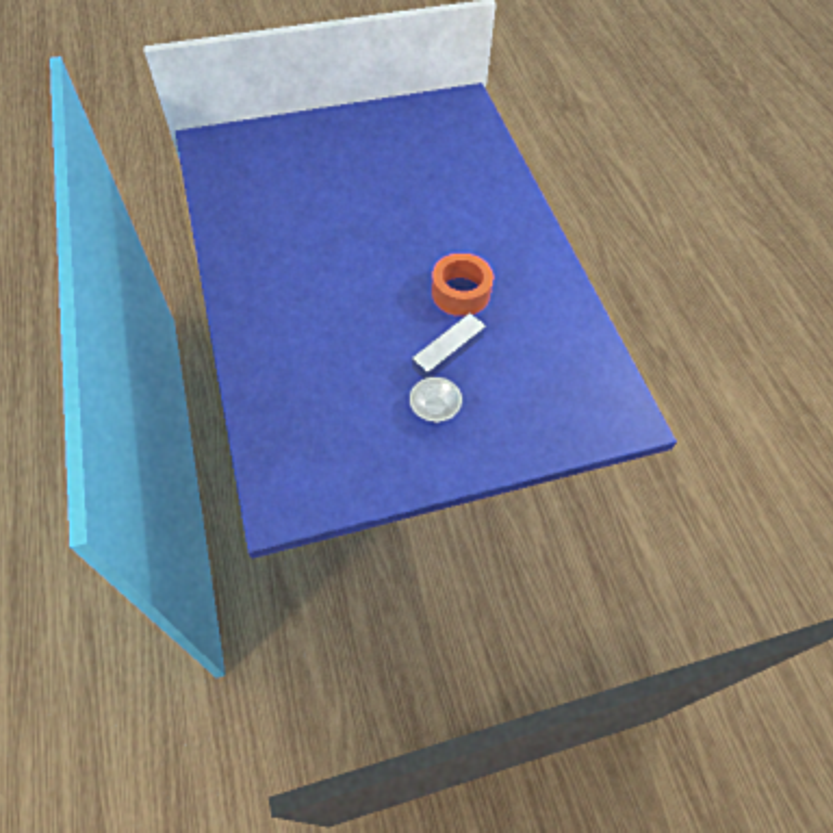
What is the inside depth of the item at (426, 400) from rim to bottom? 2.0 cm
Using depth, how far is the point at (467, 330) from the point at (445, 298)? 7.9 cm
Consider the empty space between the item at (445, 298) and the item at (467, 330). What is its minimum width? 2.1 cm
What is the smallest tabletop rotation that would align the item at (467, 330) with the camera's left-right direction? 44°
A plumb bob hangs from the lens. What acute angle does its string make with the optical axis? 31°
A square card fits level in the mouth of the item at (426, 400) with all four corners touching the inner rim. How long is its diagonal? 7.8 cm
